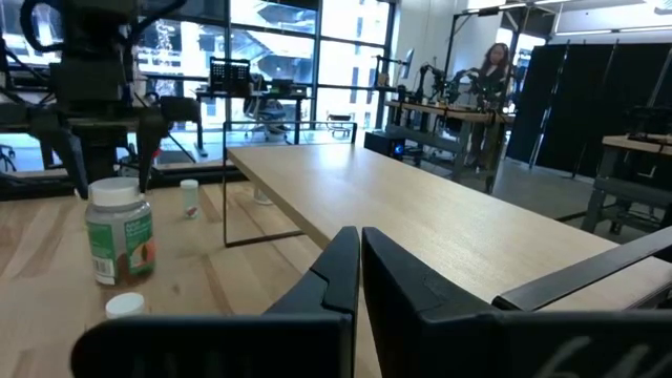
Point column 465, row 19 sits 3919 millimeters from the camera.
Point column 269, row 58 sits 4114 millimeters from the camera.
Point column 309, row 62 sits 4341 millimeters from the camera.
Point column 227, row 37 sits 3844 millimeters from the camera.
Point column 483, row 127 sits 3345 millimeters from the camera.
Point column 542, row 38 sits 4144 millimeters from the camera.
